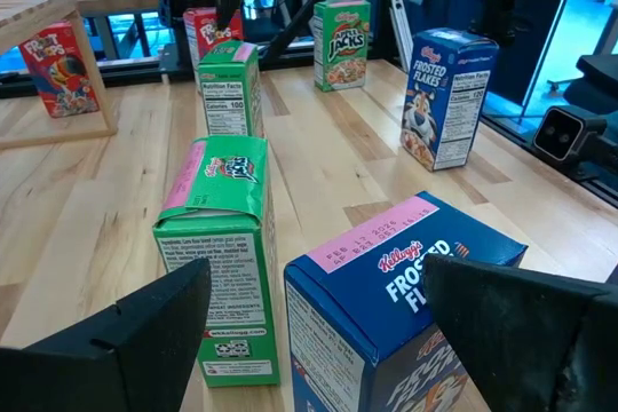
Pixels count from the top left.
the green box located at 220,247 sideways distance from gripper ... left: 1.4 in
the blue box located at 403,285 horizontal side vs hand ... right
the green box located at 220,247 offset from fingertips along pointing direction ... 1.5 in
